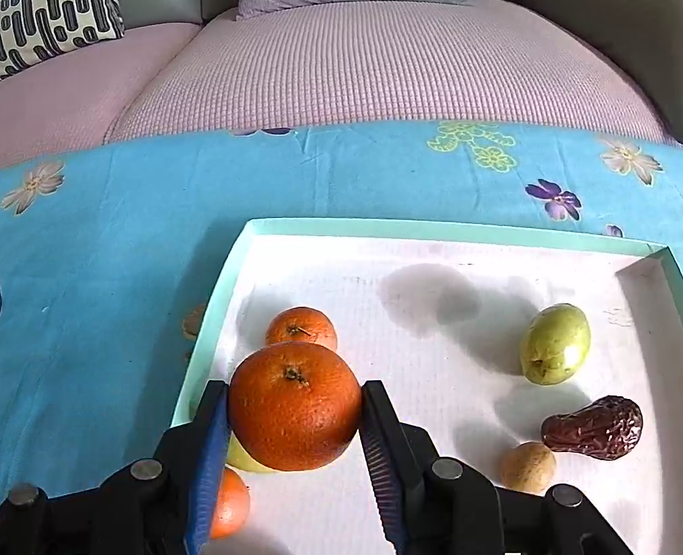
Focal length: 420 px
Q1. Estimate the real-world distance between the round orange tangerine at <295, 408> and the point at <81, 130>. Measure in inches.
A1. Looks like 21.6 in.

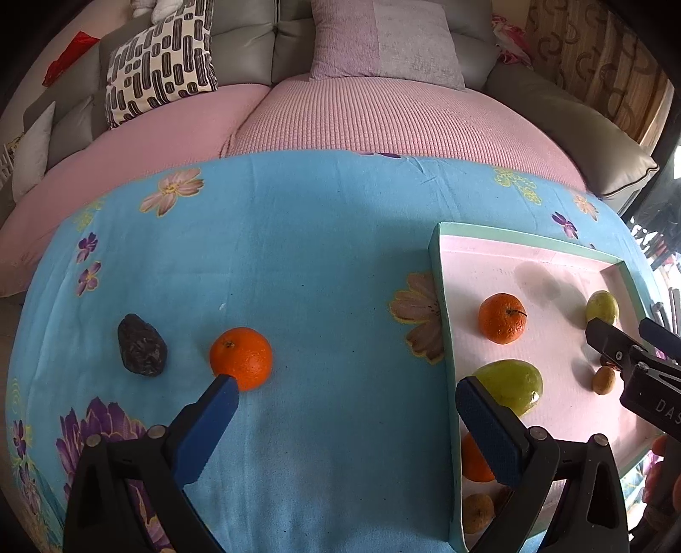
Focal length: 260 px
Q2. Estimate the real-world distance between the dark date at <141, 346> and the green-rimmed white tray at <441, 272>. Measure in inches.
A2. Looks like 8.3 in.

